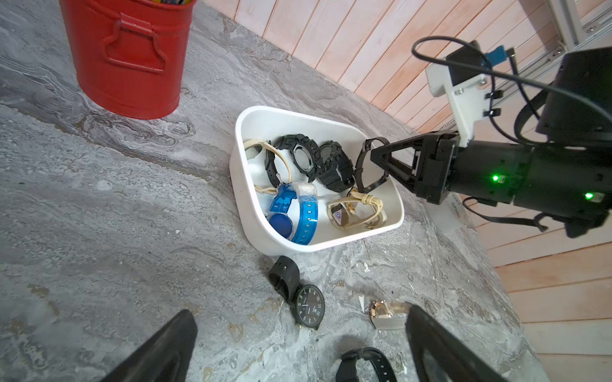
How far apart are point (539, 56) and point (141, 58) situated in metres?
0.909

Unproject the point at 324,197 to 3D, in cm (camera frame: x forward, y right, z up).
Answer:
(32.4, 3.5, -0.3)

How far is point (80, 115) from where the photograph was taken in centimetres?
20.0

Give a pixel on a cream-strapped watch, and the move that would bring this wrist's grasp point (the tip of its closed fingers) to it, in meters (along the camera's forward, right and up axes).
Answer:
(270, 147), offset (0.166, -0.037, 0.105)

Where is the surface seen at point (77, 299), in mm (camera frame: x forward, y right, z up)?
(149, -156, -68)

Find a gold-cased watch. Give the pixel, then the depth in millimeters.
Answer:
(355, 211), 316 millimeters

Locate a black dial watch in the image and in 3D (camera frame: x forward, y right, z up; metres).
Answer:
(308,306), at (0.230, 0.008, -0.111)

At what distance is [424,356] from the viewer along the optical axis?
0.082 metres

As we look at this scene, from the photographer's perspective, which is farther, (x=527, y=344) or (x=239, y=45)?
(x=527, y=344)

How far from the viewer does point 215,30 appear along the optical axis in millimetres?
366

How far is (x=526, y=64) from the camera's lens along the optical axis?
595mm

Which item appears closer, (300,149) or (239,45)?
(300,149)

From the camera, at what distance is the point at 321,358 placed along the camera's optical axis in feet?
0.729

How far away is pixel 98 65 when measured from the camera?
0.588 feet

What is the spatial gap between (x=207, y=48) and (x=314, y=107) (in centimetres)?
20.2

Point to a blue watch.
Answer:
(291,215)

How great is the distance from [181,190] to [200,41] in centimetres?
24.9

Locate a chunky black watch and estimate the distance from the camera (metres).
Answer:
[301, 159], 0.307 metres

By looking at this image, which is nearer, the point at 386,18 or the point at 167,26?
the point at 167,26

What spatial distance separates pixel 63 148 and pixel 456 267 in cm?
63.2

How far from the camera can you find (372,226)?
302mm

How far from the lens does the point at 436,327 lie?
0.078 m
